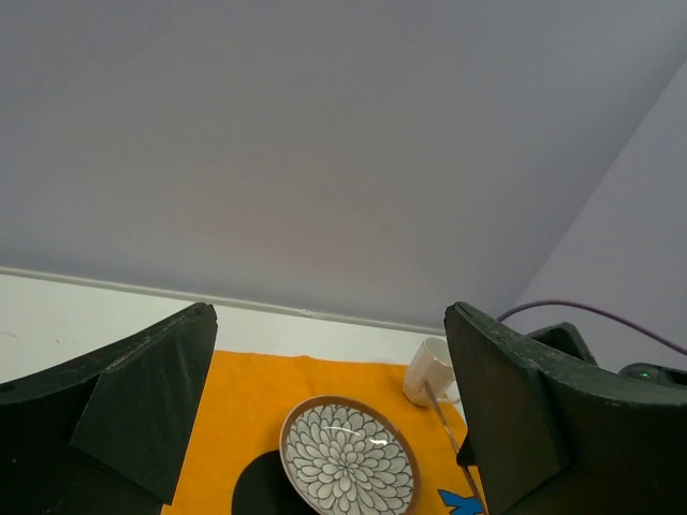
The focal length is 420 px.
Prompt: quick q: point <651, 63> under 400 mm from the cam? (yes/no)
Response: No

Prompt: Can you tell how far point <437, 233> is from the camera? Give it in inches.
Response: ~34.9 in

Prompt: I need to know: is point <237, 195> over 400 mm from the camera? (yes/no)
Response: Yes

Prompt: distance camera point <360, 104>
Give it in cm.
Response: ~68.6 cm

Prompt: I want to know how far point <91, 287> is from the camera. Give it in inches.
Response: ~27.4 in

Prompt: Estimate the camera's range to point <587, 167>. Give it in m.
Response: ~0.906 m

